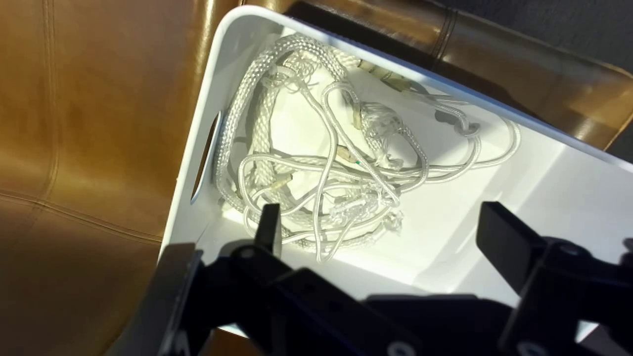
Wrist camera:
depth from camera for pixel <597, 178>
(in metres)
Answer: Approx. 0.351 m.
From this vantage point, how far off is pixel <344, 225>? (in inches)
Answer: Approx. 18.4 in.
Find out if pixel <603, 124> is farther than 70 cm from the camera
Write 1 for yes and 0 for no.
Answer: 0
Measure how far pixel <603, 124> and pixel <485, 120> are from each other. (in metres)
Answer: Approx. 0.141 m.
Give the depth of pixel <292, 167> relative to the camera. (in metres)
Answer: Approx. 0.433 m.
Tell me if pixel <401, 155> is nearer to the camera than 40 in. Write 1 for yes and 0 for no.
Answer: 1
